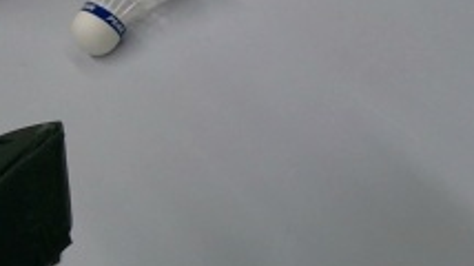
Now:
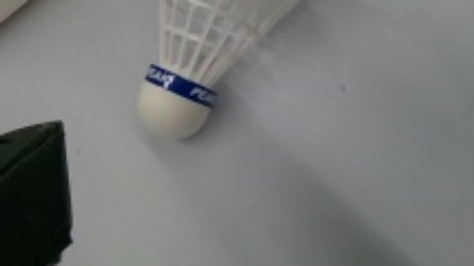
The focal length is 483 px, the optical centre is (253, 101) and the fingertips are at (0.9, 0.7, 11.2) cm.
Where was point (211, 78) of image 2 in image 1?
[123, 16]
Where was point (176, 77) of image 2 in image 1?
[100, 7]
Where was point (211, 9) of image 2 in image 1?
out of view
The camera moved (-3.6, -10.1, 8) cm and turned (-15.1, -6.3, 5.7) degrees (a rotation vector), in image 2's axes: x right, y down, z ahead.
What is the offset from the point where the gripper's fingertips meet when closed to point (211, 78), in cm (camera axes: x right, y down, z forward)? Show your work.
Match in image 1: (123, 16)
Lens distortion: small
With the camera's turn undone = (123, 16) rotated by (15.1, 6.3, -5.7) degrees = (156, -109)
Parallax in y = -109 - 78 = -187 px
Pixels from centre = -109 - 101 = -210 px
Depth = (focal length * move down - pixels from centre * move ahead) / parallax = (483 * (-10.1) - (-210) * 8) / (-187) = (-4878.3 - (-1680)) / (-187) = -3198.3 / (-187) = 17.1 cm
Right of the camera = (x - centre x) * depth / focal length = (211 - 253) * 17.1 / 483 = -1.5 cm
Down from the camera = (y - centre y) * depth / focal length = (78 - 101) * 17.1 / 483 = -0.8 cm
Offset = (right, down, depth) - fingertips = (-1.5, -0.8, 17.1) - (0.9, 0.7, 11.2) = (-2.4, -1.5, 5.9) cm
Is that point where the fingertips would close? no
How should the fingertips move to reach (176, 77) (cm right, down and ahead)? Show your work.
Match in image 1: (100, 7)
Lens distortion: small
With the camera's turn undone = (100, 7) rotated by (15.1, 6.3, -5.7) degrees = (131, -116)
Parallax in y = -116 - 77 = -193 px
Pixels from centre = -116 - 101 = -217 px
Depth = (focal length * move down - pixels from centre * move ahead) / parallax = (483 * (-10.1) - (-217) * 8) / (-193) = (-4878.3 - (-1736)) / (-193) = -3142.3 / (-193) = 16.3 cm
Right of the camera = (x - centre x) * depth / focal length = (176 - 253) * 16.3 / 483 = -2.6 cm
Down from the camera = (y - centre y) * depth / focal length = (77 - 101) * 16.3 / 483 = -0.8 cm
Offset = (right, down, depth) - fingertips = (-2.6, -0.8, 16.3) - (0.9, 0.7, 11.2) = (-3.5, -1.5, 5.1) cm
Is that point where the fingertips would close? no
